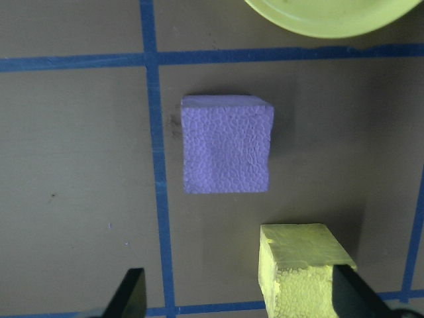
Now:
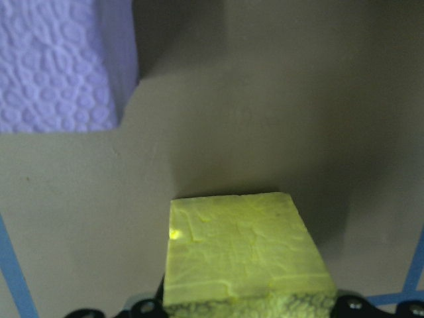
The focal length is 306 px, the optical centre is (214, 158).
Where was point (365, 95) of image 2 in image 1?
[366, 169]
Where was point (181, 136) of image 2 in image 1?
[269, 190]
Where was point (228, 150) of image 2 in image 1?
[293, 198]
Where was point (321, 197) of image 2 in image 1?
[345, 225]
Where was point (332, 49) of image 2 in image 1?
[347, 147]
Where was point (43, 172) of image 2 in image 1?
[195, 209]
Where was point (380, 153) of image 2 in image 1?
[377, 200]
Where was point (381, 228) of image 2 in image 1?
[382, 245]
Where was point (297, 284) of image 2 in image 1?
[336, 263]
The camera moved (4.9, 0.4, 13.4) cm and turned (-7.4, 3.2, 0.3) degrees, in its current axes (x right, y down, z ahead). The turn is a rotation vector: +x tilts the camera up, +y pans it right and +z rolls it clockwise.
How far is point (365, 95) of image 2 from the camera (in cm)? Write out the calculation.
Match in image 1: (366, 169)
Lens distortion: small
Corrected for the turn = (366, 169) rotated by (7.4, -3.2, -0.3) degrees = (346, 129)
Parallax in y = 129 - 95 = 34 px
Pixels from centre = 129 - 158 = -29 px
Depth = (focal length * move down - pixels from centre * move ahead) / parallax = (306 * 0.4 - (-29) * 13.4) / 34 = (122.4 - (-388.6)) / 34 = 511 / 34 = 15.0 cm
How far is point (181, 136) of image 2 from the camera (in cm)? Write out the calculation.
Match in image 1: (269, 190)
Lens distortion: small
Corrected for the turn = (269, 190) rotated by (7.4, -3.2, -0.3) degrees = (251, 150)
Parallax in x = 251 - 181 = 70 px
Pixels from centre = 251 - 214 = 37 px
Depth = (focal length * move right - pixels from centre * move ahead) / parallax = (306 * 4.9 - 37 * 13.4) / 70 = (1499.4 - 495.8) / 70 = 1003.6 / 70 = 14.3 cm
